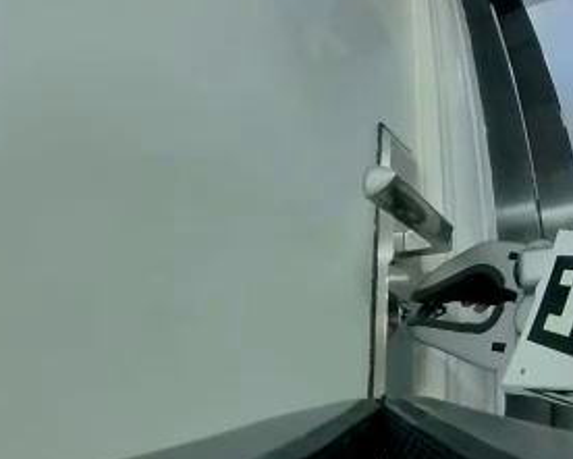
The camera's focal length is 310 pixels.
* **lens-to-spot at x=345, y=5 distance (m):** 0.314
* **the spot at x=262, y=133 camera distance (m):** 0.213
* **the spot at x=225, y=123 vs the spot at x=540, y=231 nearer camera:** spot at x=225, y=123
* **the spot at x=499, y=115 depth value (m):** 0.616
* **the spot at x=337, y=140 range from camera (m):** 0.266
